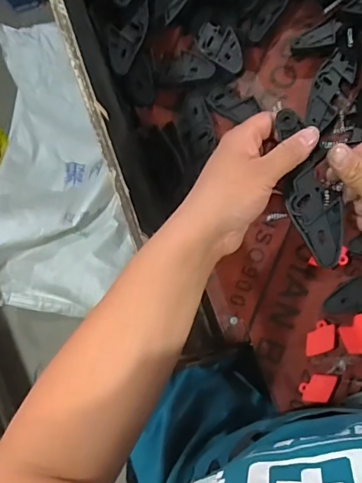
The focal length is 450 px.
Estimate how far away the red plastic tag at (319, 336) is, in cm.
49.2
